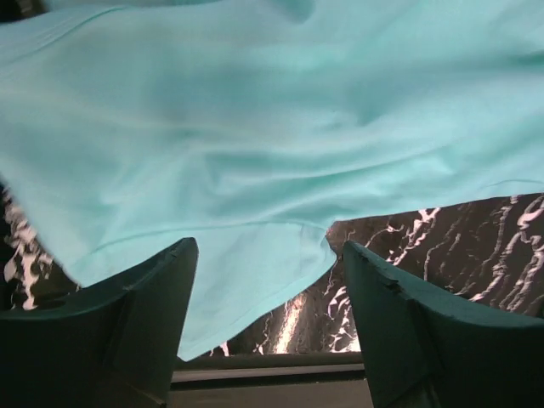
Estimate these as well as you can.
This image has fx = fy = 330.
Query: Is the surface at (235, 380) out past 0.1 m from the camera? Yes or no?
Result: Yes.
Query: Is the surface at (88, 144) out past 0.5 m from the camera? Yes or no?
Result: No.
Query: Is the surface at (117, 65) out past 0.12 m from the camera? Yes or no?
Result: Yes.
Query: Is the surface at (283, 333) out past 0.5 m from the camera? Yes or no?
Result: No.
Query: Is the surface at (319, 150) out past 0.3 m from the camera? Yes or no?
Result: No.
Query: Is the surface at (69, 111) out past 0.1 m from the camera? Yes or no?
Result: Yes.
